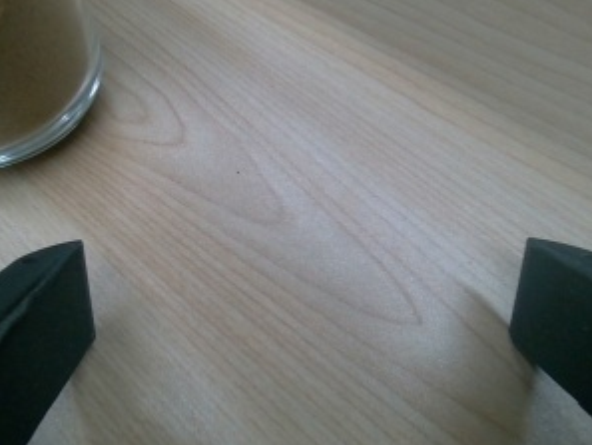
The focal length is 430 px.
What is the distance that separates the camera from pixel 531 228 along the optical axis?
0.139 m

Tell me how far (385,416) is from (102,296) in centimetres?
8.4

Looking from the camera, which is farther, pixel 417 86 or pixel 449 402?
pixel 417 86

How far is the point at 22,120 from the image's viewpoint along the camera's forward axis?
12.3cm

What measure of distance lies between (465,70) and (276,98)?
73 millimetres

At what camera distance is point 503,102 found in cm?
16.3

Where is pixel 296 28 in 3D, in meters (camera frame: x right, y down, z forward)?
(0.000, -0.078, 0.175)

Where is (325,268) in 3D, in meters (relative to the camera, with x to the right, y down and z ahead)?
(0.008, 0.014, 0.130)

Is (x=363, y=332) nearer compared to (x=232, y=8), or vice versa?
(x=363, y=332)

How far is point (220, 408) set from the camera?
0.362ft

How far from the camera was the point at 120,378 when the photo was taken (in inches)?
4.40

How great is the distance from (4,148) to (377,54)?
13.6 centimetres

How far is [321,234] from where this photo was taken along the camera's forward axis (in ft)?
0.441

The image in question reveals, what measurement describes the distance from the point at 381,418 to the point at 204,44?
0.473 feet

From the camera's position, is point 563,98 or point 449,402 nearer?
point 449,402

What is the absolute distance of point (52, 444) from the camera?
93 millimetres

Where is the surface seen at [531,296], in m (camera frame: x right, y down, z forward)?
(0.046, 0.015, 0.089)

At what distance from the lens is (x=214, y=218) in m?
0.135

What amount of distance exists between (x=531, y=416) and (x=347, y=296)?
5.4 centimetres

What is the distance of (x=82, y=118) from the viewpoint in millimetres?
148

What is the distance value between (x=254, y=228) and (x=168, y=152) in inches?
1.62

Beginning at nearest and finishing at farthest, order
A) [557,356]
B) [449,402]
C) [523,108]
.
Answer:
1. [557,356]
2. [449,402]
3. [523,108]

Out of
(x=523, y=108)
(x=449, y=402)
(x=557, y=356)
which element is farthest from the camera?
(x=523, y=108)
